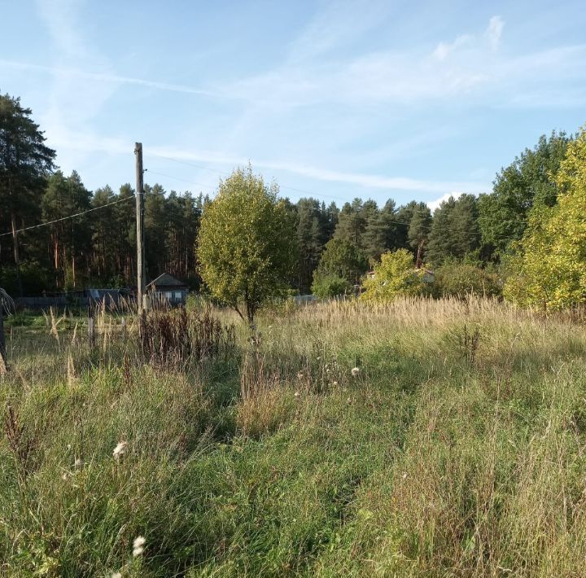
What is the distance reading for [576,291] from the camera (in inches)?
364

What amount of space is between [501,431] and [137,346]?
4.41 metres

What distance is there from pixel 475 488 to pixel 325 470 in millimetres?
958

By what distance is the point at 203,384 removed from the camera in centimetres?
464

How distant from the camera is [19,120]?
2844 centimetres

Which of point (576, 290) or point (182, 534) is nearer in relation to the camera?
point (182, 534)

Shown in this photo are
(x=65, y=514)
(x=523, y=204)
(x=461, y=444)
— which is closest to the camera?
(x=65, y=514)

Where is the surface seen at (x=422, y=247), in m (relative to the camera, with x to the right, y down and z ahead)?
(16.18, -5.26, 55.16)

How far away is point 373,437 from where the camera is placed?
3701mm

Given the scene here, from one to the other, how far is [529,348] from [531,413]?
126 inches

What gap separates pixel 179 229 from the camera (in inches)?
2051

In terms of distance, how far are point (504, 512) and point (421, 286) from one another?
1662 cm

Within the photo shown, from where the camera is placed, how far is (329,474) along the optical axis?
9.61 ft

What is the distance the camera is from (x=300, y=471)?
2.96 meters

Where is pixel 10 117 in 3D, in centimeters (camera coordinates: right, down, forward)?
(-1807, -1095, 2809)

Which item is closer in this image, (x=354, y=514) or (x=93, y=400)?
(x=354, y=514)

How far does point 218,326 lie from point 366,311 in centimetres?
604

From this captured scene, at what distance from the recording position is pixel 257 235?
12.5 metres

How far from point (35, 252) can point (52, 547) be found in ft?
123

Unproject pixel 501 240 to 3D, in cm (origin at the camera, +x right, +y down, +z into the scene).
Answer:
(1633, -379, 3441)

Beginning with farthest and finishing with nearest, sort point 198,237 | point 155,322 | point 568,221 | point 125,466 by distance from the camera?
point 198,237 → point 568,221 → point 155,322 → point 125,466

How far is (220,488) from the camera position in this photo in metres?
2.80

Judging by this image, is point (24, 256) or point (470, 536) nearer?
point (470, 536)
